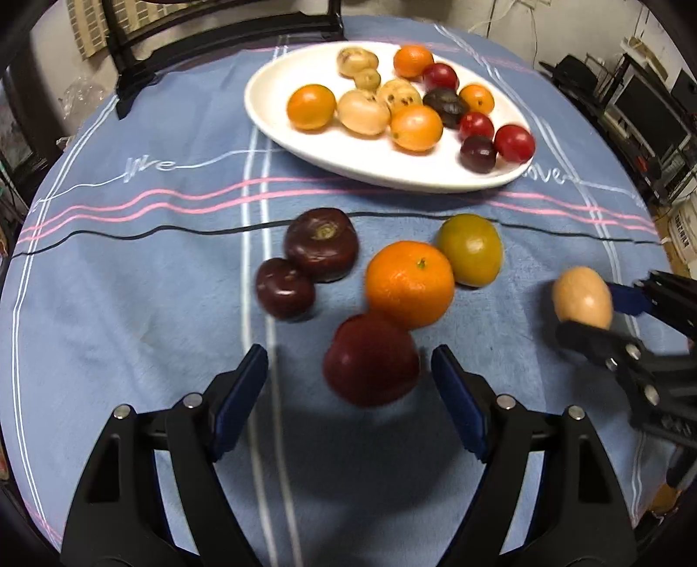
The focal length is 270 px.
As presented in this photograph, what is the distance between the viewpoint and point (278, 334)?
133mm

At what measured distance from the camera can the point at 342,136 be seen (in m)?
0.184

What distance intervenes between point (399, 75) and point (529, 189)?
0.611 ft

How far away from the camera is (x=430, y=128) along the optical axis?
0.157 metres

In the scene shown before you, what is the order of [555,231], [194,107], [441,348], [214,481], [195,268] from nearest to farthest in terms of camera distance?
[214,481], [441,348], [195,268], [555,231], [194,107]

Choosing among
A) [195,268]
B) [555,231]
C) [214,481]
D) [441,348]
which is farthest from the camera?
[555,231]

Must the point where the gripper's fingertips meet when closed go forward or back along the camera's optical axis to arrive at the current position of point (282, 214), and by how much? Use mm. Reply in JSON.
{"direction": "forward", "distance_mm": 27}

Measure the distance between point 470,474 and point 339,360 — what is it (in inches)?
4.01

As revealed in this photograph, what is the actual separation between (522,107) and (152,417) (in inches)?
16.48

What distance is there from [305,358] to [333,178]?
0.115 m

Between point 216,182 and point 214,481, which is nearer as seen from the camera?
point 214,481

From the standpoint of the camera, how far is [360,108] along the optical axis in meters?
0.161

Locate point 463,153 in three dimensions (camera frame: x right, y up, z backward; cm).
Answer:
(8.3, 8.9, -16.7)

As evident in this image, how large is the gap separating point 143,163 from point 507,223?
30.7 centimetres

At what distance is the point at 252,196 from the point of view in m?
0.162

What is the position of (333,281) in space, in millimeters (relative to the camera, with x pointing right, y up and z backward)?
(-8, -3, -144)

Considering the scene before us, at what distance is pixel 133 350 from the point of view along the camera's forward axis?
11.7 centimetres

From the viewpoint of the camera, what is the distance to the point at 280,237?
0.154 metres

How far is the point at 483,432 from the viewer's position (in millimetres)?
61

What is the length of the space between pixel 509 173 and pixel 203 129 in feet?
0.839

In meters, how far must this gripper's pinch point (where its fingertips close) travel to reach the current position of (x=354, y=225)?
0.071

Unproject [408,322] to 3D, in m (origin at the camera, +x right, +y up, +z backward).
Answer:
(0.027, -0.021, -0.118)

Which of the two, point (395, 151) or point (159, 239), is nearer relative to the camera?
point (159, 239)

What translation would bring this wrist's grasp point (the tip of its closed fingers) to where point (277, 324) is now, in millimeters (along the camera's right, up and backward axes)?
(-37, 10, -4)

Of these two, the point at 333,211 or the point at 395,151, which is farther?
the point at 395,151

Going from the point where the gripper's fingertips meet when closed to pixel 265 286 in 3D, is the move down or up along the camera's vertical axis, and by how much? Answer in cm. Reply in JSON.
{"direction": "up", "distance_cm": 3.0}

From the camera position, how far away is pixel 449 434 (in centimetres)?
11.4
